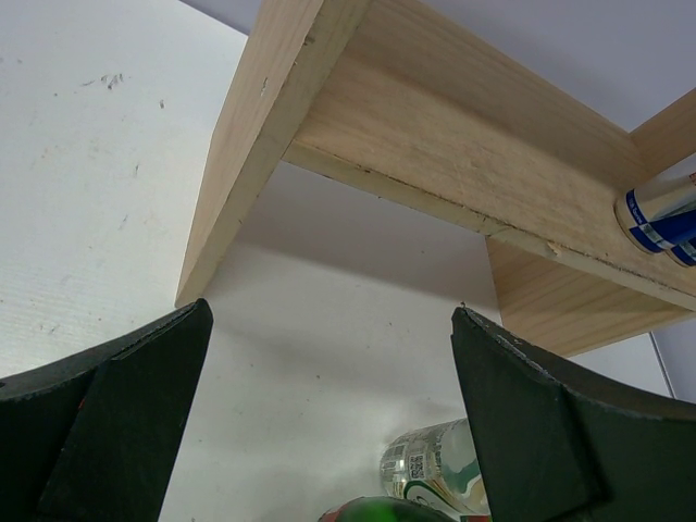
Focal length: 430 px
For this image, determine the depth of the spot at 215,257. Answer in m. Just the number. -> 0.276
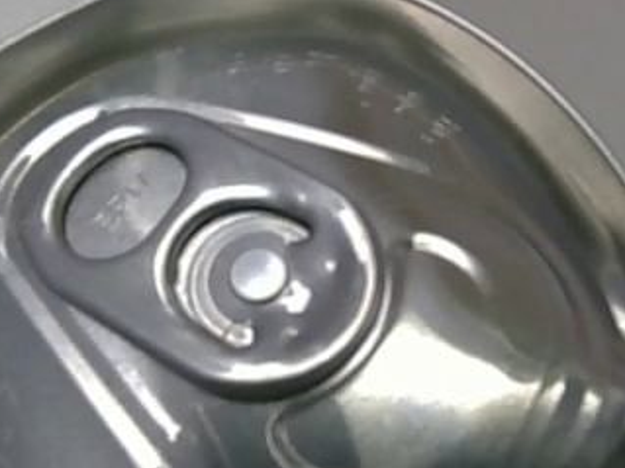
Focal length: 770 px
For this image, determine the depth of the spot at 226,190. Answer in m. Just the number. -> 0.084
